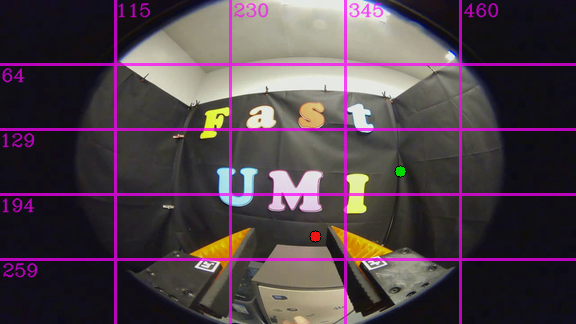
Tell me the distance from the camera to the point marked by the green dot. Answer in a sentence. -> I'd say 86.1cm.
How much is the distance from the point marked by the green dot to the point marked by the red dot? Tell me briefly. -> Roughly 80.0cm.
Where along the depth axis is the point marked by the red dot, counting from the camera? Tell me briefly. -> Close to 85.8cm.
